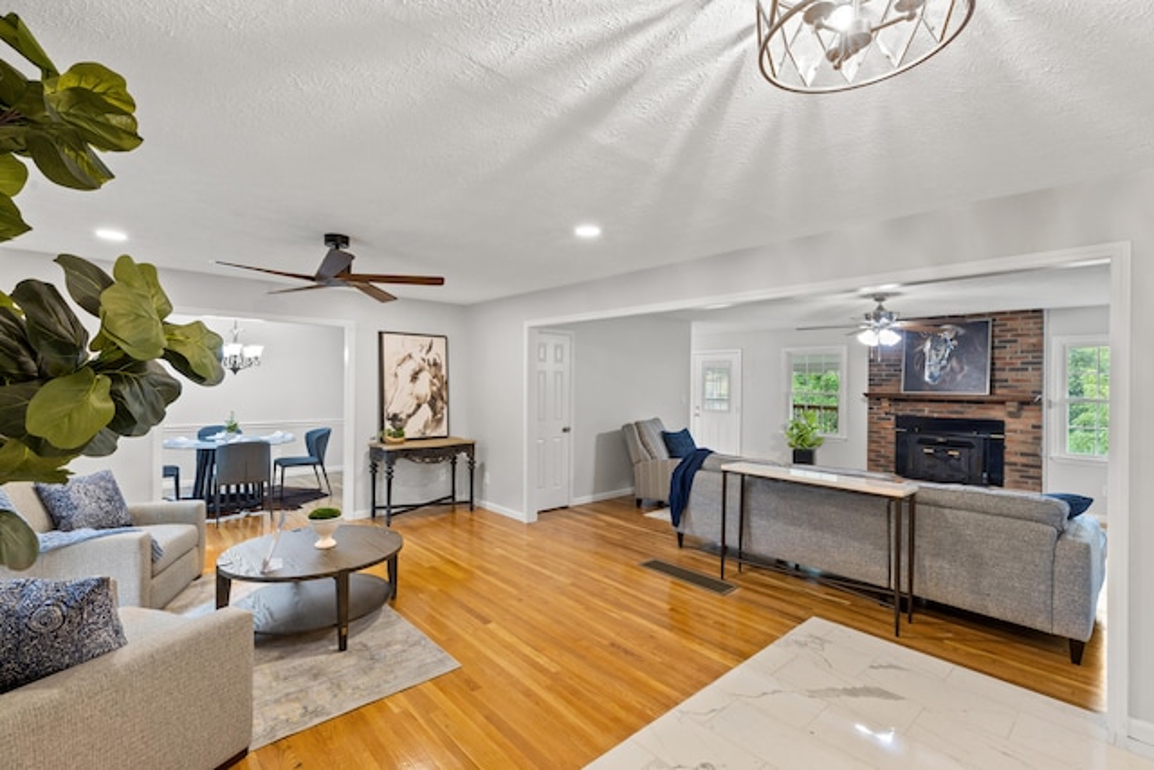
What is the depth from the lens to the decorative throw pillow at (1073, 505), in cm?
321.1
